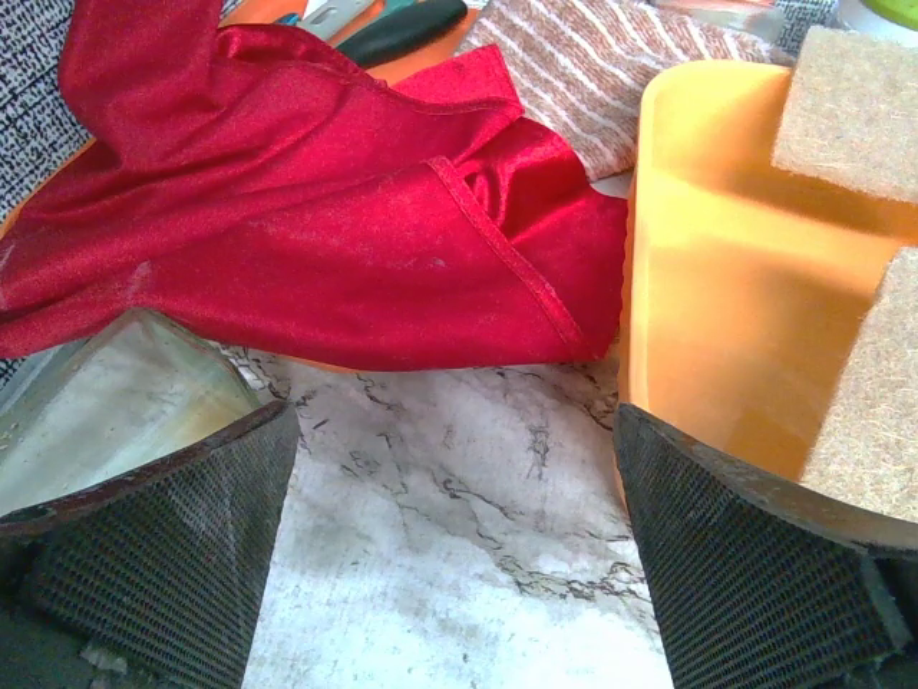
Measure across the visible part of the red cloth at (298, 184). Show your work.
Real size ≈ 28.5 cm
Edges: (54, 176), (597, 195)
Size in the image = sqrt((597 - 54)^2 + (195 - 176)^2) = 543 px
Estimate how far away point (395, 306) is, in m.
0.216
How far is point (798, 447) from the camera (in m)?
0.232
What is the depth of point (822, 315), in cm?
26.9
